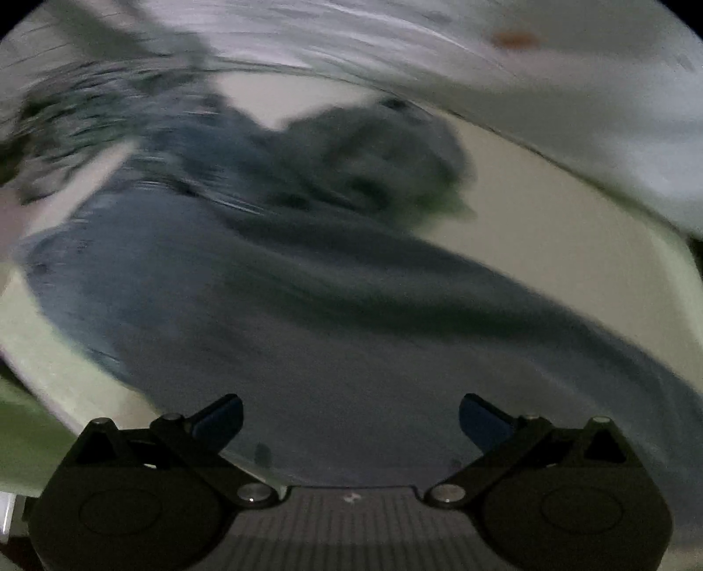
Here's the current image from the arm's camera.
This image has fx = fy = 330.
what depth is the blue-grey garment at (273, 316) at

20.4 centimeters

Distance of the surface at (593, 294) from the lens?

29.9 centimeters

which of the surface at (276, 540) and the surface at (253, 269) does the camera see from farther away

the surface at (253, 269)

Compute the depth of the surface at (291, 310) in camera coordinates.

20.8 centimeters

